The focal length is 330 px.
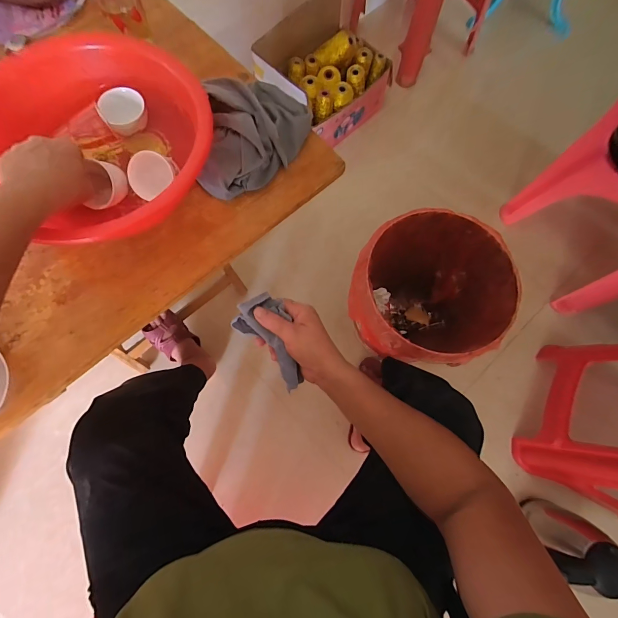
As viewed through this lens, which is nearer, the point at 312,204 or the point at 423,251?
the point at 423,251

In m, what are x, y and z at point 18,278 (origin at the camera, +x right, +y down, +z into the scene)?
(-0.346, -0.036, 0.393)

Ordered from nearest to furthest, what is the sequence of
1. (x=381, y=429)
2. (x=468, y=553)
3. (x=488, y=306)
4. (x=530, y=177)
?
(x=468, y=553)
(x=381, y=429)
(x=488, y=306)
(x=530, y=177)

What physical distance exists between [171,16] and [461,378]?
3.242 ft

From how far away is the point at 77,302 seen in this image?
392 millimetres

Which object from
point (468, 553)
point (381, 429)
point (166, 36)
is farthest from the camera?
point (166, 36)

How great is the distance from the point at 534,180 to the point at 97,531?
124.2cm

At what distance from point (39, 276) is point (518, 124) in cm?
133.0

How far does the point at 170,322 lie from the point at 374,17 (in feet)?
4.800

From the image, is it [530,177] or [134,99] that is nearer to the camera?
[134,99]

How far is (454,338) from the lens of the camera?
2.854 feet

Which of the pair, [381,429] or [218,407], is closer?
[381,429]

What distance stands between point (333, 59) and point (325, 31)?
0.335 ft

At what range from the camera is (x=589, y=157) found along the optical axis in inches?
31.68

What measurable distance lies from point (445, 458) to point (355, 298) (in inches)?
15.68

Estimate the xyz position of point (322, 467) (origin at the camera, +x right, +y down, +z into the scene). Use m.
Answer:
(0.033, 0.405, 0.841)

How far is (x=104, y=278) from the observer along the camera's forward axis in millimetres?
397

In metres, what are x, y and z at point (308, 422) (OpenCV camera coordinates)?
(-0.001, 0.301, 0.879)

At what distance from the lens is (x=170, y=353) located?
0.827 meters

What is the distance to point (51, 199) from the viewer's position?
1.056ft

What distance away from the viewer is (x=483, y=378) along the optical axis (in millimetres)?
889

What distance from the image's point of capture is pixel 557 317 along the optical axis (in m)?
0.984

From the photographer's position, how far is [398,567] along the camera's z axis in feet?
0.931
